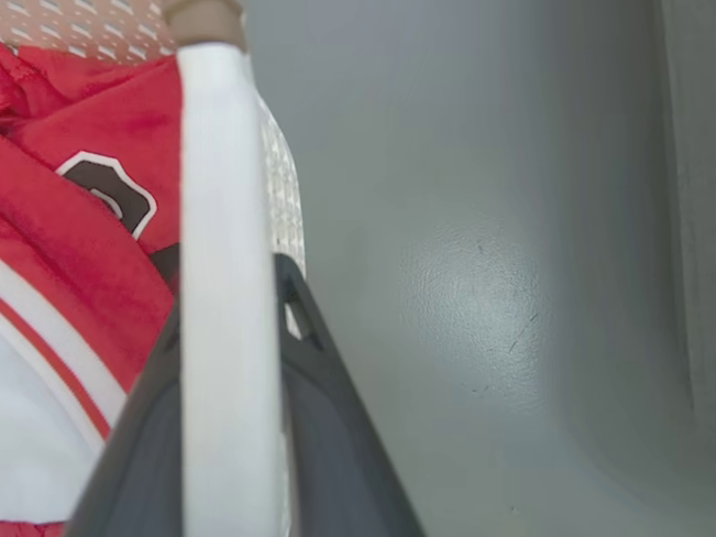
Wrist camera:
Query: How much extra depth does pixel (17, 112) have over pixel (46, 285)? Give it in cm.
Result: 2.5
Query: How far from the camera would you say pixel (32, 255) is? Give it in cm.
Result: 13.9
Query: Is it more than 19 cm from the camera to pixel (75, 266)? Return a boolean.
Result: false
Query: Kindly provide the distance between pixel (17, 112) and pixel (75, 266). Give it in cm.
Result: 6.5
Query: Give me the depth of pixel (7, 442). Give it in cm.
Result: 13.5
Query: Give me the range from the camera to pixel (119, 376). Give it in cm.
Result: 13.7
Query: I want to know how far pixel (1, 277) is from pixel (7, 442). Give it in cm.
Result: 4.6
